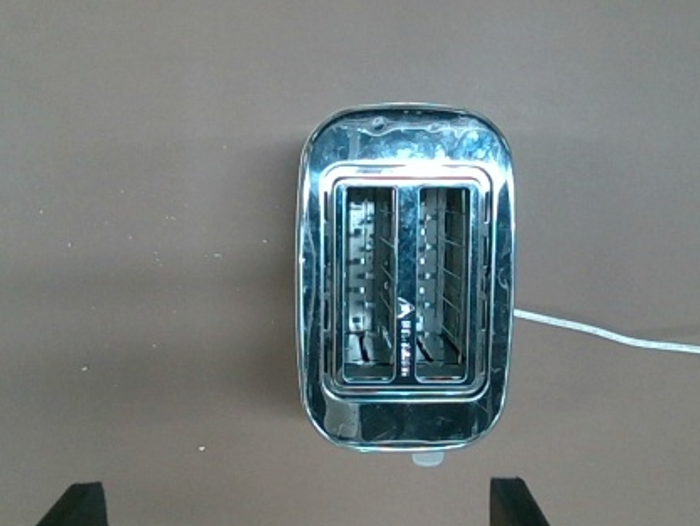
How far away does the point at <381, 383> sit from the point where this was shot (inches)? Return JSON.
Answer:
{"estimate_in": 18.5}
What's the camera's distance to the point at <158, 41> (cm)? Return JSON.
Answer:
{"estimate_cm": 61.0}
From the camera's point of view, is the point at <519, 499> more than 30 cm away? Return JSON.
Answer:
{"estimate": false}
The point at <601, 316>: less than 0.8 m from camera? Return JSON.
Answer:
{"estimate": true}
